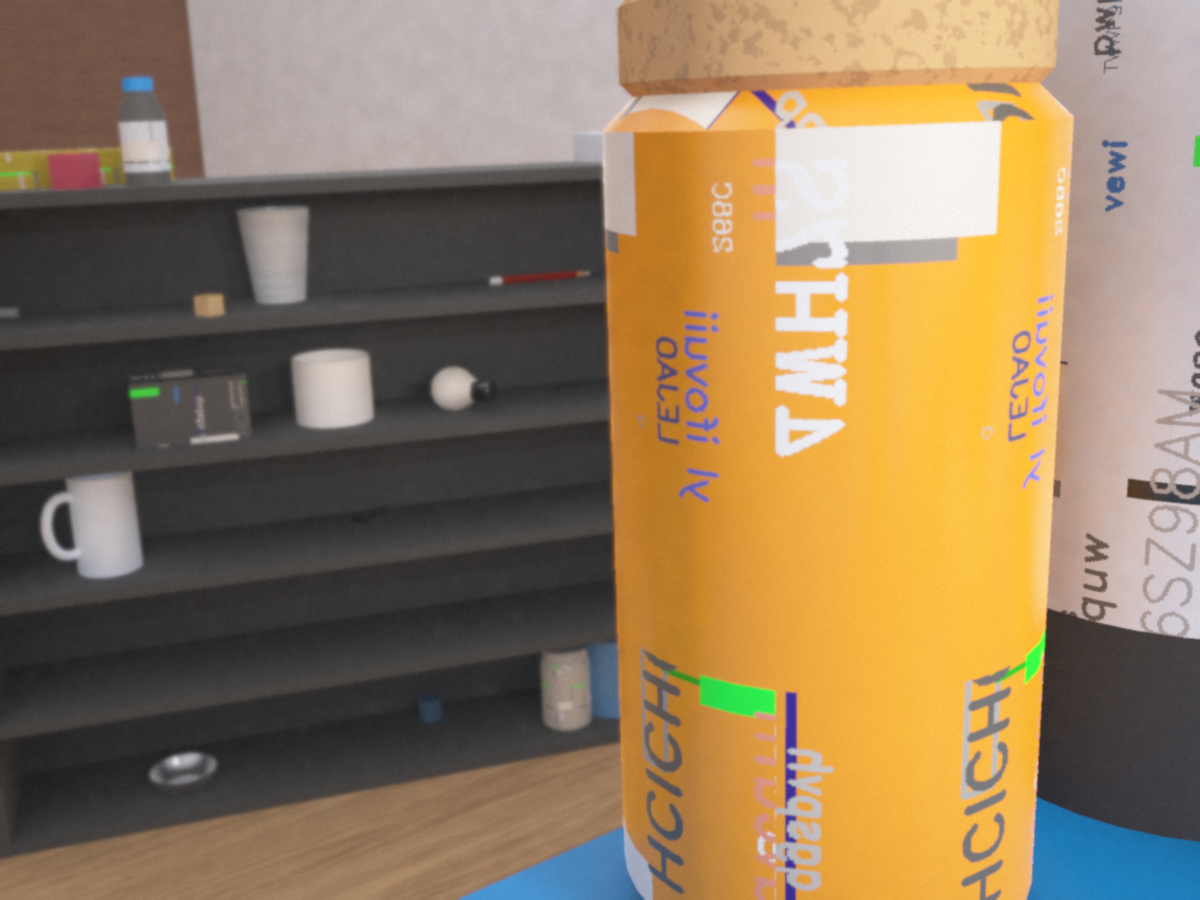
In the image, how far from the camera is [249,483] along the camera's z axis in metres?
1.667

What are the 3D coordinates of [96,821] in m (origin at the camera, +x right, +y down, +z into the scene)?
(-0.590, 0.435, 1.540)

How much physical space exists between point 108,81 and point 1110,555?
3967mm

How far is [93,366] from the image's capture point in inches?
62.04

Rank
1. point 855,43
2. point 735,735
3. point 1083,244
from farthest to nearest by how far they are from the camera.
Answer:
1. point 1083,244
2. point 735,735
3. point 855,43

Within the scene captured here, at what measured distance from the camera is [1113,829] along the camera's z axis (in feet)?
0.814

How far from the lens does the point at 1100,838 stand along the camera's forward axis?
0.804ft

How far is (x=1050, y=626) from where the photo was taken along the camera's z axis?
25.1 centimetres

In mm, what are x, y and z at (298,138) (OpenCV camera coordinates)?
(-903, -933, 3935)

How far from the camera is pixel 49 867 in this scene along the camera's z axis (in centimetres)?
147.4

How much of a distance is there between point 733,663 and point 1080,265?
0.099 metres

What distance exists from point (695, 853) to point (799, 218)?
10.0 centimetres

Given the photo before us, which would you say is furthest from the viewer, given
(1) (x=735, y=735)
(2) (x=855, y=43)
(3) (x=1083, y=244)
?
(3) (x=1083, y=244)

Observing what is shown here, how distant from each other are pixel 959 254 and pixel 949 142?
0.048 ft

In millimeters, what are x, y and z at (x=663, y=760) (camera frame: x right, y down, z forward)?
(10, 49, 208)

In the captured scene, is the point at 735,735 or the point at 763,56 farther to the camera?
the point at 735,735

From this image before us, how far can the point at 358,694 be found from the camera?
5.837ft

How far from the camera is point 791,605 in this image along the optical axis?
187mm

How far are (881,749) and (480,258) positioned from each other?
1.547 metres

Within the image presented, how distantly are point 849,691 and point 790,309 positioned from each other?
5.6 cm

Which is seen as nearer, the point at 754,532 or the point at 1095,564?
the point at 754,532

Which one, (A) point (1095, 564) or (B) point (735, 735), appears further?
(A) point (1095, 564)

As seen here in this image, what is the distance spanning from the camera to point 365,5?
3.723 metres
